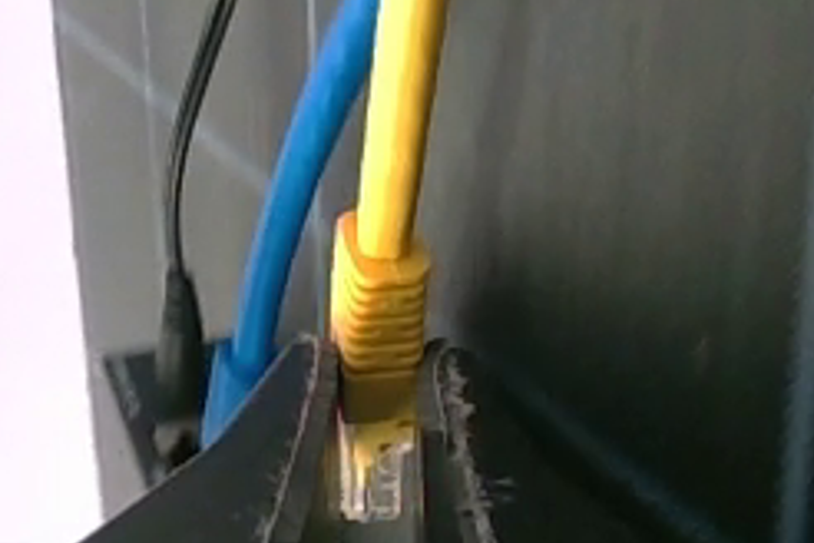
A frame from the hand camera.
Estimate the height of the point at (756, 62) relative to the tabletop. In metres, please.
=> ~0.000 m
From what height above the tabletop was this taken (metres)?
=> ~0.063 m
